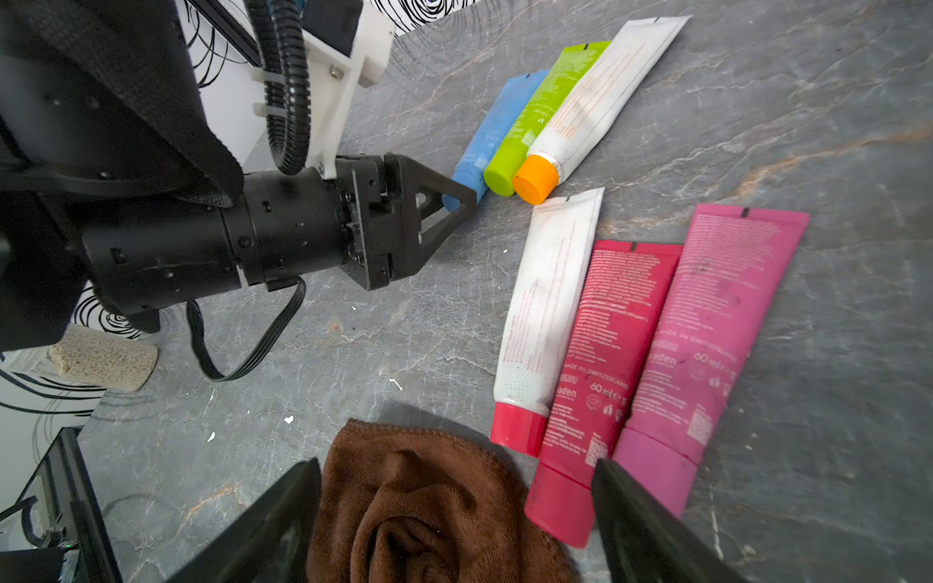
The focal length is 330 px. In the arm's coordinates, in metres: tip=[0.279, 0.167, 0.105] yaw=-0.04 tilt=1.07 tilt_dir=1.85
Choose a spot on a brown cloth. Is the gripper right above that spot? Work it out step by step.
Brown cloth: pixel (423, 501)
Spot straight below the gripper: (538, 483)
Error right in the image ≈ -0.068 m
Error up in the image ≈ -0.008 m
Image right, in the arm's axes = (cos(yaw), sin(yaw)) = (cos(-0.04), sin(-0.04)) = (0.999, -0.040)
Image up, in the arm's axes = (-sin(yaw), cos(yaw)) = (0.040, 0.999)
Move = error right * image right + error up * image up = -0.068 * (0.999, -0.040) + (-0.008) * (0.040, 0.999) = (-0.068, -0.005) m
Target = tip + move = (0.279, 0.167) + (-0.068, -0.005) = (0.211, 0.162) m
Length of the move = sqrt((-0.068)^2 + (-0.005)^2) = 0.068 m
Lined up (within 0.02 m)? 0.068 >= 0.02, so no
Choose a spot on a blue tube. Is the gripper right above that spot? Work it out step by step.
Blue tube: pixel (520, 88)
Spot straight below the gripper: (538, 483)
Error right in the image ≈ 0.015 m, ignoring height (the point only appears left of the landing spot because of the viewpoint)
Error up in the image ≈ 0.290 m
Image right, in the arm's axes = (cos(yaw), sin(yaw)) = (cos(-0.04), sin(-0.04)) = (0.999, -0.040)
Image up, in the arm's axes = (-sin(yaw), cos(yaw)) = (0.040, 0.999)
Move = error right * image right + error up * image up = 0.015 * (0.999, -0.040) + 0.290 * (0.040, 0.999) = (0.027, 0.289) m
Target = tip + move = (0.279, 0.167) + (0.027, 0.289) = (0.306, 0.456) m
Length of the move = sqrt(0.027^2 + 0.289^2) = 0.290 m
Lined up (within 0.02 m)? 0.290 >= 0.02, so no
